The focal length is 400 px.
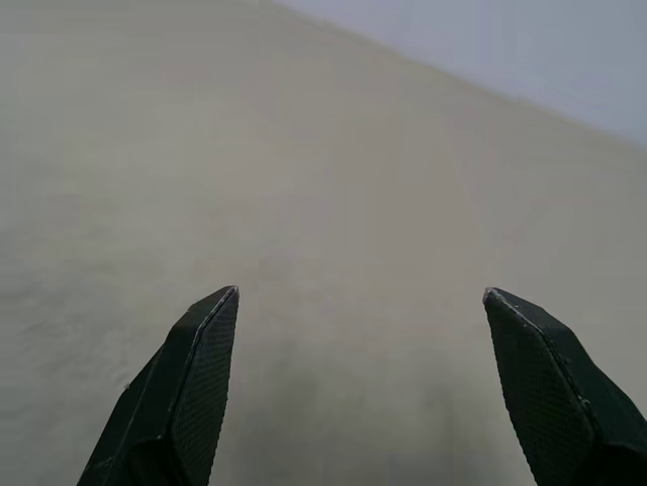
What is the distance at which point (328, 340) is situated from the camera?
0.456 feet

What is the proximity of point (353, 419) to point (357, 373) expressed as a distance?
17 millimetres

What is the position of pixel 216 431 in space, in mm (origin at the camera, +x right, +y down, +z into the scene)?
(-21, 39, 81)

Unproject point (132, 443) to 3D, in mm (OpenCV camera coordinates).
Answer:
(-28, 31, 60)

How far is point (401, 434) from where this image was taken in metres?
0.116

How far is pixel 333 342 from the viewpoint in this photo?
0.139 meters

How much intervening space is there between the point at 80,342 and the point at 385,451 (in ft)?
0.330

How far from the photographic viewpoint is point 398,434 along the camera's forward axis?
116mm

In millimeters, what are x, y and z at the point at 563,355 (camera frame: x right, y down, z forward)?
(46, 21, 73)

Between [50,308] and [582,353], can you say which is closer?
[582,353]

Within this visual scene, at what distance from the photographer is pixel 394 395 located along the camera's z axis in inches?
5.01

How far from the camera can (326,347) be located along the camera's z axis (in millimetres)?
136

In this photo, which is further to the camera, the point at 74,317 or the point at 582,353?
the point at 74,317

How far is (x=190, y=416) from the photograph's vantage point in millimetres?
70

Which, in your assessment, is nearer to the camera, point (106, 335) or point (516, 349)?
point (516, 349)

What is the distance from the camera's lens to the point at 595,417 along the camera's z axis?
62 mm

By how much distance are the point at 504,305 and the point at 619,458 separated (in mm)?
38

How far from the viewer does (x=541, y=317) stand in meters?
0.085

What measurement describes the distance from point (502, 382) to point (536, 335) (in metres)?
0.017

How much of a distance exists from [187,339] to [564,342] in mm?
73

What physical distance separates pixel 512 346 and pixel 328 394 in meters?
0.059
